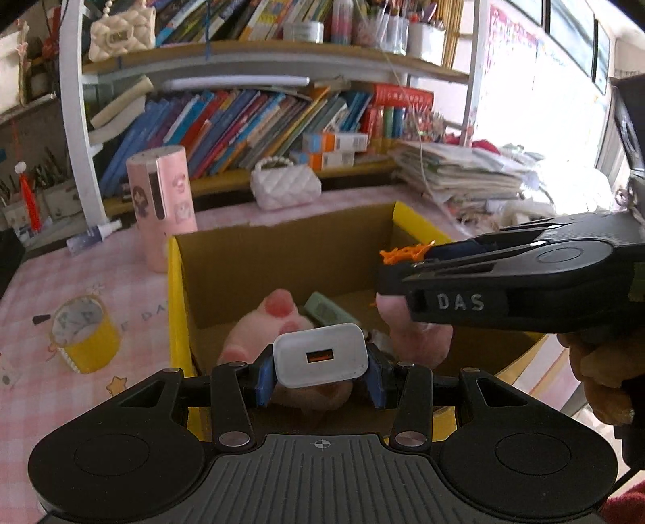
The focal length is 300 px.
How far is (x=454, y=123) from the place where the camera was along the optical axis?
2.438 ft

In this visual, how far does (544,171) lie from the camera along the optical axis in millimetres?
1149

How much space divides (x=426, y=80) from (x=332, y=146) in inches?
22.08

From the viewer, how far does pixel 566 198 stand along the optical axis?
1.314 metres

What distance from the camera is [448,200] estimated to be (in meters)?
0.587

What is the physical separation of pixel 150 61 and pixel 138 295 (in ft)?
1.402

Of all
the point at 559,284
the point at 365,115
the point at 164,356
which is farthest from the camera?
the point at 365,115

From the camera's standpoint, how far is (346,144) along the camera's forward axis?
0.643 meters

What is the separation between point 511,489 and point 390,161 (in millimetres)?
785

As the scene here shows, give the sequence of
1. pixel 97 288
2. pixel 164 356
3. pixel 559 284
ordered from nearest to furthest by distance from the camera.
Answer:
pixel 559 284 → pixel 164 356 → pixel 97 288

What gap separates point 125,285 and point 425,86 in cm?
105.5

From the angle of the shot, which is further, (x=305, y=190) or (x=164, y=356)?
(x=305, y=190)

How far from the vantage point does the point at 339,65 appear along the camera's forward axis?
0.664 m

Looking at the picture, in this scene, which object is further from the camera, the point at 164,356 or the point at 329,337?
the point at 164,356

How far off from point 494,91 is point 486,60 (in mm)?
164

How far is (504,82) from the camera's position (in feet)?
3.358

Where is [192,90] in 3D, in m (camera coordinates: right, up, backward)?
(-0.258, 0.369, -0.466)

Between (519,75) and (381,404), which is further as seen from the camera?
(519,75)

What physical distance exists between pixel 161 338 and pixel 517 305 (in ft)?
1.066

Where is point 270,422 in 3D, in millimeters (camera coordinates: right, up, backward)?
(-45, -120, -227)

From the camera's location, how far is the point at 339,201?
0.601m

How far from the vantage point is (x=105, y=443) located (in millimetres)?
48

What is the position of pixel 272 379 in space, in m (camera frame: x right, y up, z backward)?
(-0.021, -0.041, -0.116)
